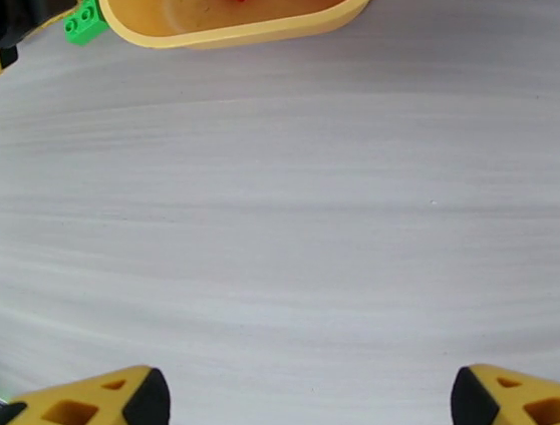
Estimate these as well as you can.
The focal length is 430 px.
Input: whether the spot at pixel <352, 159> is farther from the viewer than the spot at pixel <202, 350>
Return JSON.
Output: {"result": false}
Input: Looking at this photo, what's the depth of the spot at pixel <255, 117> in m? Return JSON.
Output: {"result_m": 0.254}
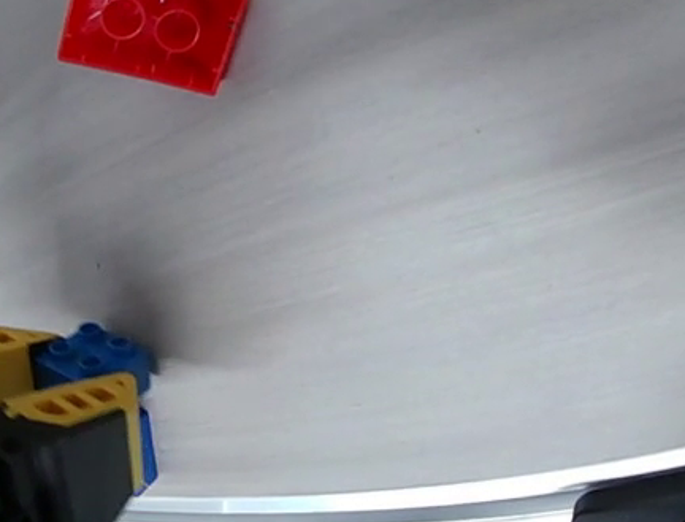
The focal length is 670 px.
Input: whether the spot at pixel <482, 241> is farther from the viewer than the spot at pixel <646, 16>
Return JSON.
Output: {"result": true}
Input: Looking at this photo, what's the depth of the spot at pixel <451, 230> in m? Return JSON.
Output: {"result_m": 0.180}
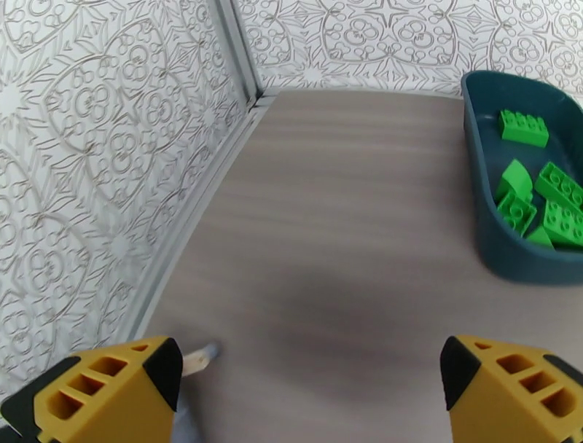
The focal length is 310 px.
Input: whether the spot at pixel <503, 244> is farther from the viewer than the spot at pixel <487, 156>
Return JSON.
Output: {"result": false}
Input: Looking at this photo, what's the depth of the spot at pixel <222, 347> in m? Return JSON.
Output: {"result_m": 0.209}
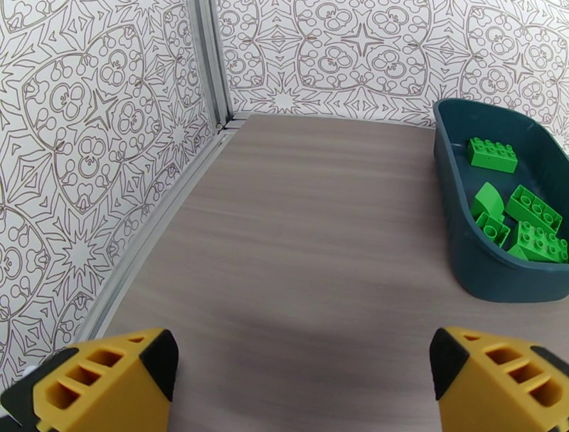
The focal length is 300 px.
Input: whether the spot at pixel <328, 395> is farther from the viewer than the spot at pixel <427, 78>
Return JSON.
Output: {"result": false}
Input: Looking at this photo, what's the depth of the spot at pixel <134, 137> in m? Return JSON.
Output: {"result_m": 0.301}
